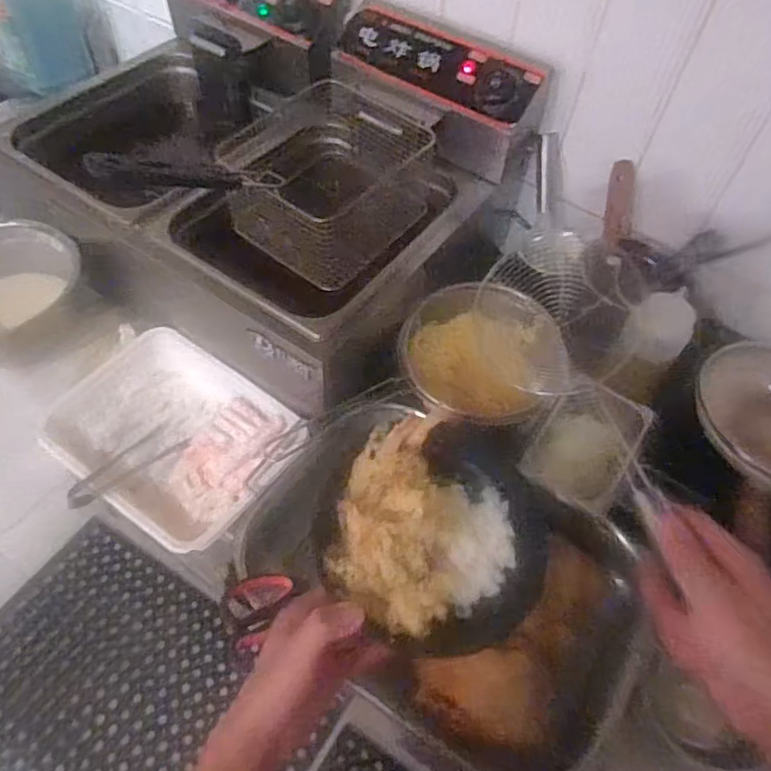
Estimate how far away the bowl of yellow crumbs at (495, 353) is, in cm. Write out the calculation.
Endpoints: (398, 353), (566, 353)
True size ≈ 19.8 cm
Size in pixels = 566 − 398 = 168 px
Focal length ≈ 610 px
Distance = focal length × true size ÷ size in pixels = 610 × 19.8 ÷ 168 = 71.9 cm
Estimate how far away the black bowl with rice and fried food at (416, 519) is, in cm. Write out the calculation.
Endpoints: (416, 411), (416, 656)
True size ≈ 19.6 cm
Size in pixels = 656 − 411 = 245 px
Distance = focal length × true size ÷ size in pixels = 610 × 19.6 ÷ 245 = 48.8 cm
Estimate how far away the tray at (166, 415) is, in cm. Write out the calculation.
Endpoints: (75, 384), (249, 501)
True size ≈ 23.9 cm
Size in pixels = √((249 − 75)² + (501 − 384)²) = 210 px
Distance = focal length × true size ÷ size in pixels = 610 × 23.9 ÷ 210 = 69.4 cm
